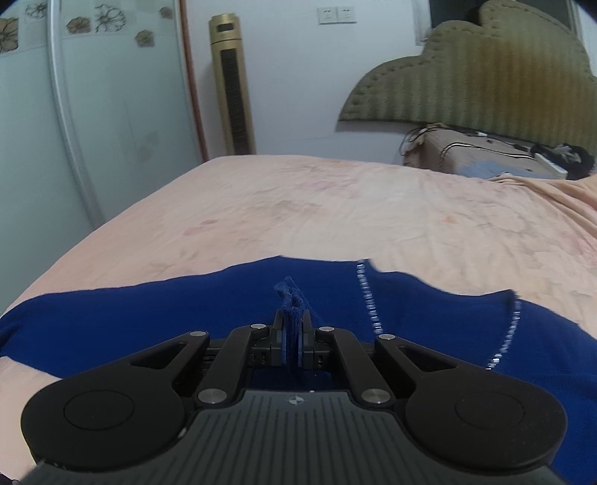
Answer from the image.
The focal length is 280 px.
nearer item, the peach bed sheet seen at column 335, row 209 vs the spot at column 462, row 335	spot at column 462, row 335
the spot at column 215, row 143 depth (from camera) (cm)	142.0
the spot at column 234, row 279 or the spot at column 164, row 197 nearer camera	spot at column 234, row 279
distance from camera to the spot at column 266, row 447 (cm)	4.2
